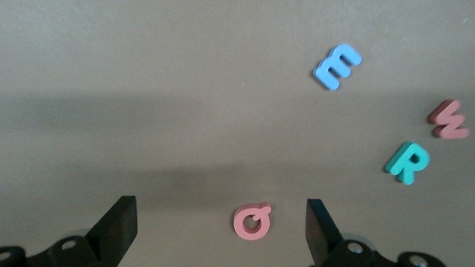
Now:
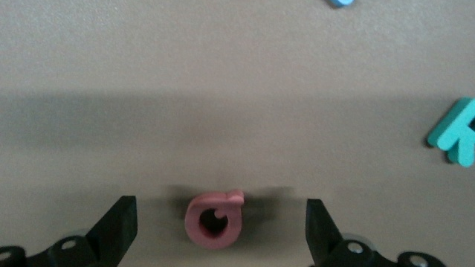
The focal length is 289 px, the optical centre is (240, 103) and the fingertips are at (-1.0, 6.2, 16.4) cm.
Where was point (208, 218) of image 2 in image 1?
[249, 220]
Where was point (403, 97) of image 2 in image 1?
[369, 142]
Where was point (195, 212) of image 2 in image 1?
[240, 216]
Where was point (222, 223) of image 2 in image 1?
[257, 223]
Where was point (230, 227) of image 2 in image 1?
[262, 226]
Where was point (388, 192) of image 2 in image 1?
[362, 201]
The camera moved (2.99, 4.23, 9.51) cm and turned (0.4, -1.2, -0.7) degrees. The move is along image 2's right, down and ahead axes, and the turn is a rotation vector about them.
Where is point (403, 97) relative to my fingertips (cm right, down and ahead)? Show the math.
Same point in image 1: (369, 142)
Lens distortion: small
With the camera's turn undone = (369, 142) rotated by (-0.4, 1.2, 0.7) degrees = (376, 146)
Disparity in y = 146 - 97 = 49 px
Pixels from centre = 146 - 103 = 43 px
Depth = (focal length · move down - pixels from centre · move ahead) / disparity = (289 · 4.23 - 43 · 9.51) / 49 = (1222.47 - 408.93) / 49 = 813.54 / 49 = 16.6 cm
Right of the camera = (x - centre x) · depth / focal length = (403 - 240) · 16.6 / 289 = 9.4 cm
Down from the camera = (y - centre y) · depth / focal length = (97 - 103) · 16.6 / 289 = -0.3 cm
From the fingertips = (right, down, depth) - fingertips = (9.4, -0.3, 16.6) - (-1.0, 6.2, 16.4) = (10.4, -6.5, 0.2) cm
Would closing now pinch that exact spot? no
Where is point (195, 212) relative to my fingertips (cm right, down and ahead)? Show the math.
Same point in image 1: (240, 216)
Lens distortion: small
With the camera's turn undone = (240, 216) rotated by (-0.4, 1.2, 0.7) degrees = (245, 218)
Disparity in x = 245 - 195 = 50 px
Pixels from centre = 245 - 240 = 5 px
Depth = (focal length · move right - pixels from centre · move ahead) / disparity = (289 · 2.99 - 5 · 9.51) / 50 = (864.11 - 47.55) / 50 = 816.56 / 50 = 16.3 cm
Right of the camera = (x - centre x) · depth / focal length = (195 - 240) · 16.3 / 289 = -2.5 cm
Down from the camera = (y - centre y) · depth / focal length = (212 - 103) · 16.3 / 289 = 6.1 cm
From the fingertips = (right, down, depth) - fingertips = (-2.5, 6.1, 16.3) - (-1.0, 6.2, 16.4) = (-1.5, -0.1, -0.1) cm
Would closing now pinch that exact spot? yes
